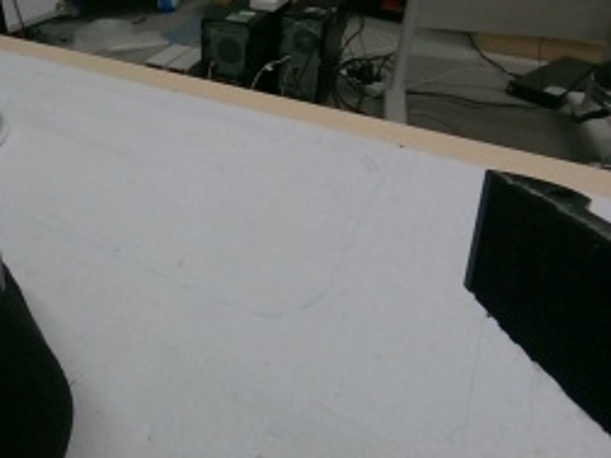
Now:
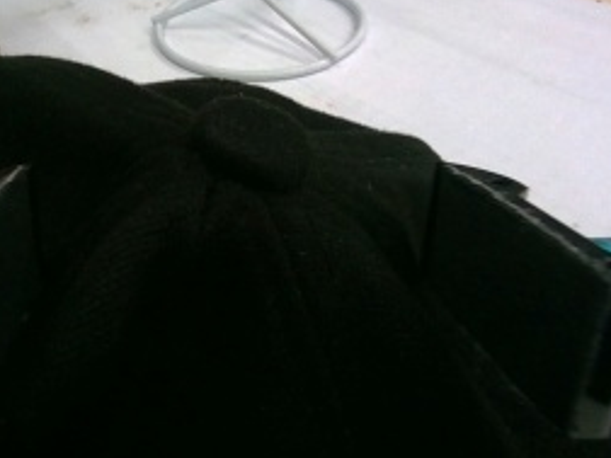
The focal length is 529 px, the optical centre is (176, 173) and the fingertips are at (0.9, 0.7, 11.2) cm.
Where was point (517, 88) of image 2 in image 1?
[103, 161]
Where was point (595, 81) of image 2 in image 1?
[157, 148]
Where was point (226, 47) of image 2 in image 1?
out of view
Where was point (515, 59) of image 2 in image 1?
[109, 141]
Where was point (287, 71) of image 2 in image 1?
out of view
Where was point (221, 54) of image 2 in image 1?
out of view
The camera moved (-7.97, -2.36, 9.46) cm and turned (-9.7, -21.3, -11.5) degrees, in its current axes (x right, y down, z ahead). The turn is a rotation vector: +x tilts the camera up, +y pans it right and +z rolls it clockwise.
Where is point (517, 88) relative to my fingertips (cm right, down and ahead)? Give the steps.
Match in image 1: (103, 161)
Lens distortion: small
Corrected for the turn = (103, 161) rotated by (9.7, 21.3, 11.5) degrees = (316, 74)
Shift in x = 316 - 517 = -201 px
Pixels from centre = 316 - 176 = 140 px
Depth = (focal length · move right - pixels from centre · move ahead) / shift = (529 · (-7.97) - 140 · 9.46) / (-201) = (-4216.13 - 1324.4) / (-201) = -5540.53 / (-201) = 27.6 cm
Right of the camera ≈ 18.0 cm
Down from the camera ≈ -4.5 cm
Offset = (right, down, depth) - fingertips = (18.0, -4.5, 27.6) - (0.9, 0.7, 11.2) = (17.1, -5.2, 16.4) cm
Between the fingers? no
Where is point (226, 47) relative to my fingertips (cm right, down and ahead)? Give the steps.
Match in image 1: out of view, so can't triangulate
Depth ≈ 33.4 cm
Right of the camera = (x - centre x) · depth / focal length = (226 - 176) · 33.4 / 529 = 3.2 cm
Down from the camera = (y - centre y) · depth / focal length = (47 - 173) · 33.4 / 529 = -8.0 cm
Offset = (right, down, depth) - fingertips = (3.2, -8.0, 33.4) - (0.9, 0.7, 11.2) = (2.3, -8.7, 22.2) cm
Between the fingers? no
